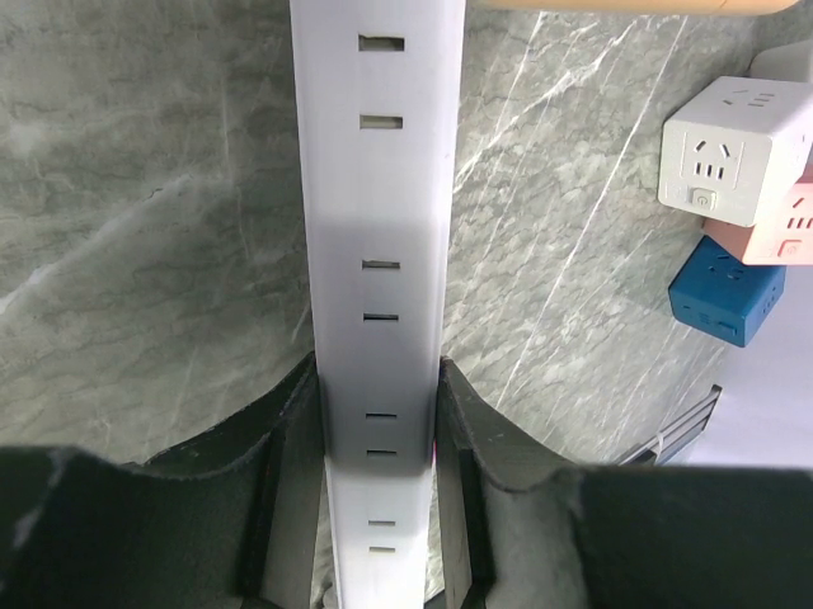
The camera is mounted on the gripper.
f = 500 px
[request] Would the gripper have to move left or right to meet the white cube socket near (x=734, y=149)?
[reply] right
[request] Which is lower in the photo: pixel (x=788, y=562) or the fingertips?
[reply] pixel (x=788, y=562)
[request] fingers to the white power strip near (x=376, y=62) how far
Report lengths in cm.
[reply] 8.6 cm
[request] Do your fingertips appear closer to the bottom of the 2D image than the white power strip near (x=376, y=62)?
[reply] yes
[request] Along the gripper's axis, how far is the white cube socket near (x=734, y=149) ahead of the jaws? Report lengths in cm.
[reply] 15.5 cm
